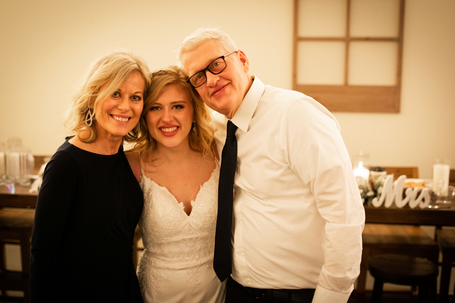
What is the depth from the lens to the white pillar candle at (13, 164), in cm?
292.6
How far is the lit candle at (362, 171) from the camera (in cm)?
260.5
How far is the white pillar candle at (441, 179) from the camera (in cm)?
273.4
